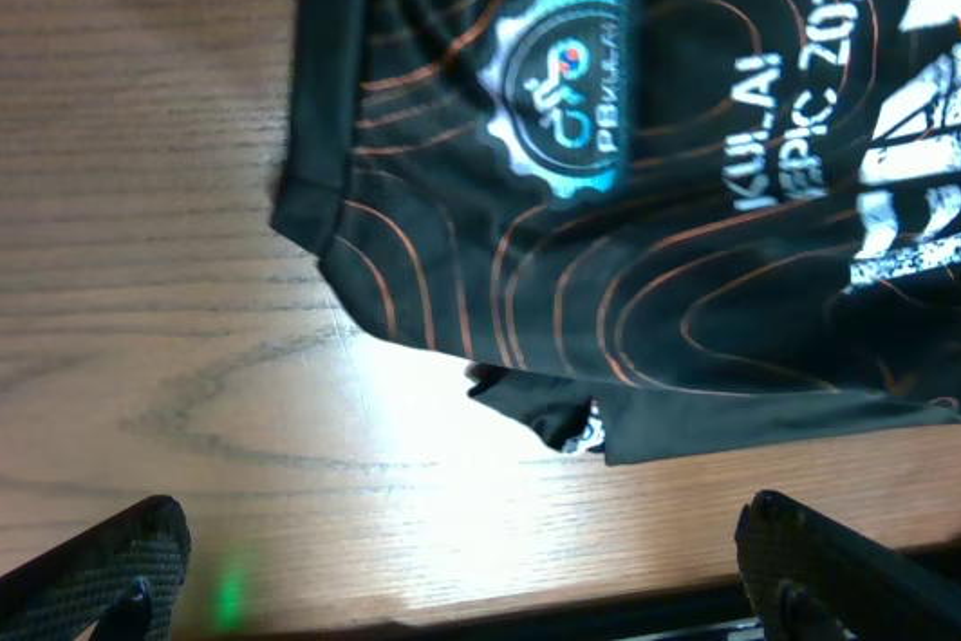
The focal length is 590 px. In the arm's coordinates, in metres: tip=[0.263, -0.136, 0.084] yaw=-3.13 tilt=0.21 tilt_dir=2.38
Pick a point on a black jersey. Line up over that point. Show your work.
Black jersey: pixel (660, 190)
Going straight down, the gripper lands at: (414, 248)
Gap right in the image ≈ 0.073 m
Gap up in the image ≈ 0.014 m
Image right, in the arm's axes = (cos(yaw), sin(yaw)) = (cos(-3.13), sin(-3.13)) = (-1.000, -0.012)
Image up, in the arm's axes = (-sin(yaw), cos(yaw)) = (0.012, -1.000)
Move = gap right * image right + gap up * image up = 0.073 * (-1.000, -0.012) + 0.014 * (0.012, -1.000) = (-0.073, -0.015) m
Goal = tip + move = (0.263, -0.136) + (-0.073, -0.015) = (0.190, -0.151) m
Length of the move = sqrt((-0.073)^2 + (-0.015)^2) = 0.075 m
Already lined up (within 0.02 m)? 0.075 >= 0.02, so no
